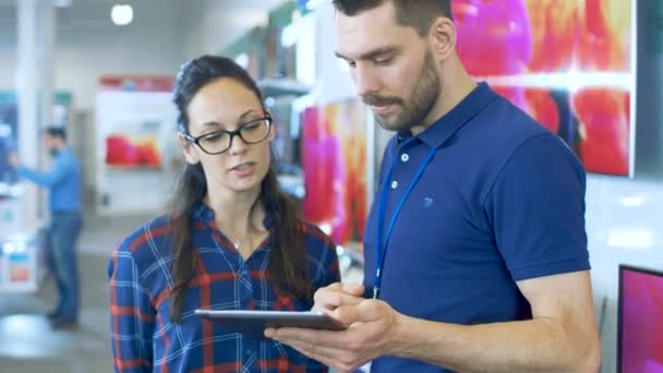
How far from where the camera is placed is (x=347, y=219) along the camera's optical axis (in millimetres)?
3881

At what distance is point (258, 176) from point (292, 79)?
10.5 ft

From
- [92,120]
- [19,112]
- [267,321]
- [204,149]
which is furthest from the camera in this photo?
[19,112]

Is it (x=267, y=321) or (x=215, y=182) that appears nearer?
(x=267, y=321)

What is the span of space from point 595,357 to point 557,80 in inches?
37.5

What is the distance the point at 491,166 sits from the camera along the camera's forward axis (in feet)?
4.30

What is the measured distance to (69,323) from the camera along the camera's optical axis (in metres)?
6.23

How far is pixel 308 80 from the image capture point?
482cm

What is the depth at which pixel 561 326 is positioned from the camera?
47.6 inches

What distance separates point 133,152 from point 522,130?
15.3 ft

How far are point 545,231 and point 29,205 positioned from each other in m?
6.92

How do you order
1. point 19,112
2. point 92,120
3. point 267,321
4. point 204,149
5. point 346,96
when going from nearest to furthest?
point 267,321 < point 204,149 < point 346,96 < point 92,120 < point 19,112

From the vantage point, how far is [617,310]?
1799mm

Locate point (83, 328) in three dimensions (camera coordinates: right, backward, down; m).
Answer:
(-1.94, -6.12, 1.11)

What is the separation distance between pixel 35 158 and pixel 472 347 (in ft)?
22.2

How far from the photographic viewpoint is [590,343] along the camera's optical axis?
4.10ft

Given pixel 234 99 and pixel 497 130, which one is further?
pixel 234 99

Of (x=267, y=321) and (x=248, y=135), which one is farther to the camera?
(x=248, y=135)

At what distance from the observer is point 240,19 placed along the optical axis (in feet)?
20.1

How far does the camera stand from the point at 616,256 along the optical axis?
193cm

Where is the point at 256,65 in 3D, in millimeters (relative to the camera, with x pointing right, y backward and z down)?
(-568, -5961, -917)

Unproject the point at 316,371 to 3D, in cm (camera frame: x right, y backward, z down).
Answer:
(-4, -197, 46)

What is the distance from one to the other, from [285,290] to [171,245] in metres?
0.28
